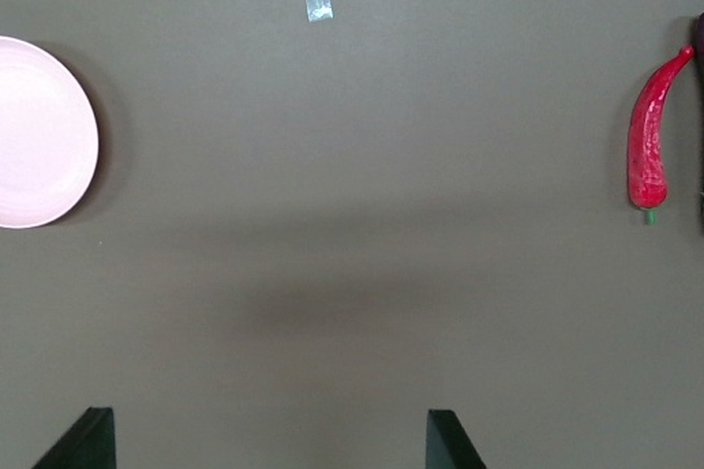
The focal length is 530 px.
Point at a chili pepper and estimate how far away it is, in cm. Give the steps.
Position in the image: (648, 187)
Endpoints: (638, 208), (667, 62)
Span in the image = √((667 - 638)² + (208 - 62)²) = 149 px
True span ≈ 14.5 cm
Distance = focal length × true span / span in the image = 530 × 14.5 / 149 = 51.6 cm
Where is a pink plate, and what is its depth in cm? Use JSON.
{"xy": [3, 120], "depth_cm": 56.0}
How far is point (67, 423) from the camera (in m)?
0.661
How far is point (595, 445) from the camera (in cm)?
63.0
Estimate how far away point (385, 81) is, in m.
0.535
